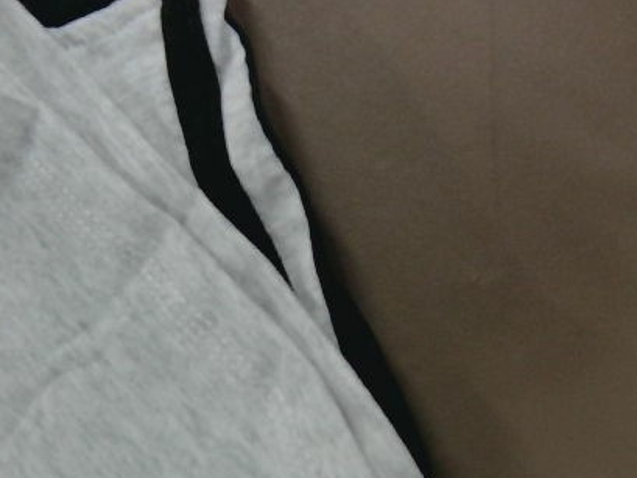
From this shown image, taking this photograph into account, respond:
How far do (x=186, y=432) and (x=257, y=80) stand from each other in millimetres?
90

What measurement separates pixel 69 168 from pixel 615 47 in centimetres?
13.3

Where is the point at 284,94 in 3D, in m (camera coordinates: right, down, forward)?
(-0.008, -0.035, 0.179)

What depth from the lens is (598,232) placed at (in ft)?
0.556

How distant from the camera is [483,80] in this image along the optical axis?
0.565ft

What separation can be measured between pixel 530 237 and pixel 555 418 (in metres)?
0.043

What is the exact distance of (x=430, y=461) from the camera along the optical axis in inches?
6.90

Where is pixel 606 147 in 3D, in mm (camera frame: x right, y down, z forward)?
(66, -21, 169)

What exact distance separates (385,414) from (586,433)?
1.85 inches

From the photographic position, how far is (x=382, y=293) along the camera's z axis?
0.578 feet

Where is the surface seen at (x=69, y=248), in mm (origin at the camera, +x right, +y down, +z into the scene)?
(-64, 2, 184)

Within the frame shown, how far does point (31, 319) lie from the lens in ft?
0.617

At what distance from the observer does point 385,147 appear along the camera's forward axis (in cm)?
17.6

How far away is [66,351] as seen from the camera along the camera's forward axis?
0.612 ft

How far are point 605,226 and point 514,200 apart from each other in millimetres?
21

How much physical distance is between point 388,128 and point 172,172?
5.5 centimetres

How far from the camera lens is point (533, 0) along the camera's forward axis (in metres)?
0.170

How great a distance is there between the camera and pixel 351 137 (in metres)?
0.177
